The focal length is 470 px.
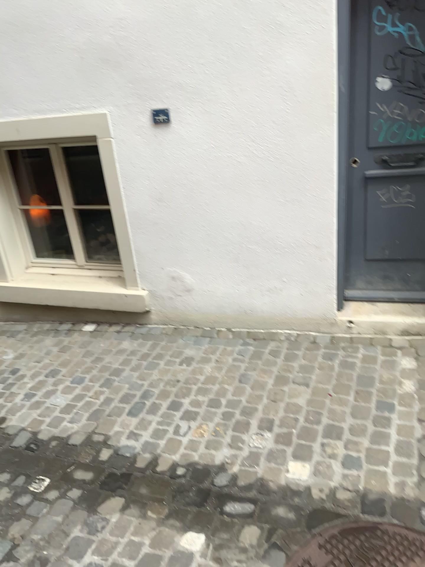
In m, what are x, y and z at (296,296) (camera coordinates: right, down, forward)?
(0.52, 0.12, 2.87)

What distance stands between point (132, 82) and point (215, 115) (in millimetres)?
516

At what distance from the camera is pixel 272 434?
7.44ft

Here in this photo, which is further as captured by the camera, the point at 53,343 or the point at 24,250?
the point at 24,250

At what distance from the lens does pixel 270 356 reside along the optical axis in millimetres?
2838

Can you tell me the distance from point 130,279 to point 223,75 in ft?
4.85

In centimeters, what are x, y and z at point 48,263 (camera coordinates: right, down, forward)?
(-134, -11, 390)

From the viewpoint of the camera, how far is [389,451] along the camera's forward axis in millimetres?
2066

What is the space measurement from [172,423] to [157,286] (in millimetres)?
1053

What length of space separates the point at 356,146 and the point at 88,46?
161cm

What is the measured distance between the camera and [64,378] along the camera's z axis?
296cm

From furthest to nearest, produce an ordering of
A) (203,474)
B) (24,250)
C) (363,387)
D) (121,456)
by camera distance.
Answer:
(24,250) → (363,387) → (121,456) → (203,474)

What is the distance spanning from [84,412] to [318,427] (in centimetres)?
128

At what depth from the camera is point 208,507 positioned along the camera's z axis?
195 cm

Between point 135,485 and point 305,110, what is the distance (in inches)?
78.3

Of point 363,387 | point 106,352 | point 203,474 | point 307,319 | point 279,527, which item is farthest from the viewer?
point 106,352

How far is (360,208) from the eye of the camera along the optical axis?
2760mm

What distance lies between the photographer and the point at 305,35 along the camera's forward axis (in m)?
2.28

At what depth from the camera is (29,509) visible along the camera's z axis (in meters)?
2.05

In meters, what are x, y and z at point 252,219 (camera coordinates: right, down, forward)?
(0.24, -0.34, 2.77)

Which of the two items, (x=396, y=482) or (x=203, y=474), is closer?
(x=396, y=482)

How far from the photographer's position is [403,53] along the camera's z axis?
238 cm

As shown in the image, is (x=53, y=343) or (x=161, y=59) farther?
(x=53, y=343)
